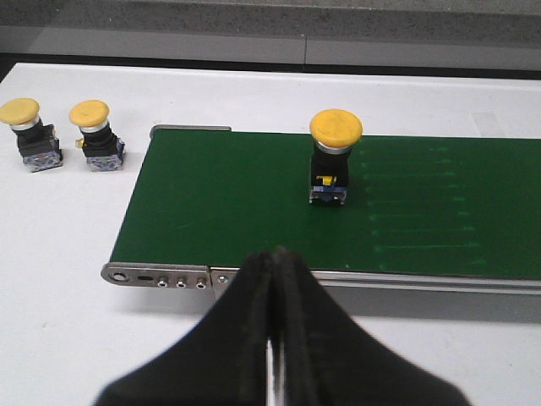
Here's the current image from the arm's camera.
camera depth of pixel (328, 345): 7.0 cm
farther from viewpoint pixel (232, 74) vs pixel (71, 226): Pixel (232, 74)
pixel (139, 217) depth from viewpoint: 33.6 cm
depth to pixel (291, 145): 39.3 cm
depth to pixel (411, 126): 51.5 cm
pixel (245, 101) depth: 54.3 cm
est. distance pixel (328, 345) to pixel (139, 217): 29.0 cm
